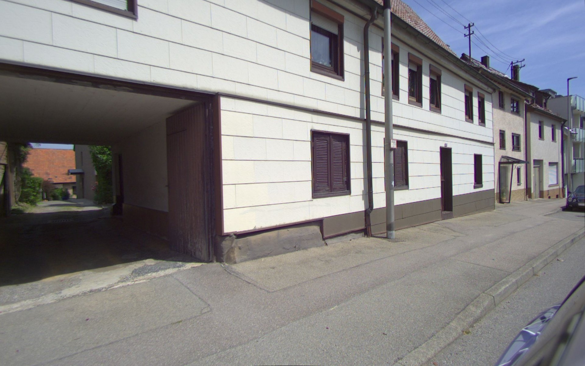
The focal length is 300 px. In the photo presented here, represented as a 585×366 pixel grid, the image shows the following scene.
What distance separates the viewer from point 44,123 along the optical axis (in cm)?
615

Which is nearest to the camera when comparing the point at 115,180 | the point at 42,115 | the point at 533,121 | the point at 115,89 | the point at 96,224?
the point at 115,89

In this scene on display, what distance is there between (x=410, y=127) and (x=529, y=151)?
1822 cm

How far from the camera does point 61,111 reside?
5.09 metres

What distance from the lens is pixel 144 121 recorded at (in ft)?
20.6

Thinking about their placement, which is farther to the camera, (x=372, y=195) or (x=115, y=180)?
(x=115, y=180)

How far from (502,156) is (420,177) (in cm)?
1272

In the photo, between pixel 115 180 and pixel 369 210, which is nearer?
pixel 369 210

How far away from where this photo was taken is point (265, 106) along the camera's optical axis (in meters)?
4.96

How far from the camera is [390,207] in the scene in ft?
21.6

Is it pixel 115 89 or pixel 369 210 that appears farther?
pixel 369 210

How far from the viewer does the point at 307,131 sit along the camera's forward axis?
559 cm

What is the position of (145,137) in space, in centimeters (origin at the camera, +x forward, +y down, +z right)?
(727, -98, -343)

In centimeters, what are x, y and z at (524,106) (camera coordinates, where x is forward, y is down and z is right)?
(2058, -476, 1605)

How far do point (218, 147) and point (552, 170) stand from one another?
30.5 metres

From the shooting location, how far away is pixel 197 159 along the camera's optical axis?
4.67 meters

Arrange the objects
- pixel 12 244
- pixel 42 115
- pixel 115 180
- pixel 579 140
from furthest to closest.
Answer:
pixel 579 140 > pixel 115 180 > pixel 12 244 > pixel 42 115

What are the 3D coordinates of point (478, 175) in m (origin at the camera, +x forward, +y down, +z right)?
(12.49, -0.15, 7.83)

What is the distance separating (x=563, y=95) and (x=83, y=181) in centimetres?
4386

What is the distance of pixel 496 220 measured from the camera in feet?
32.3

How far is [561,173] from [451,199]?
2429 cm

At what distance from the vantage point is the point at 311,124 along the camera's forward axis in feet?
18.6

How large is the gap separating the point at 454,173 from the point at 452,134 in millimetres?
1235
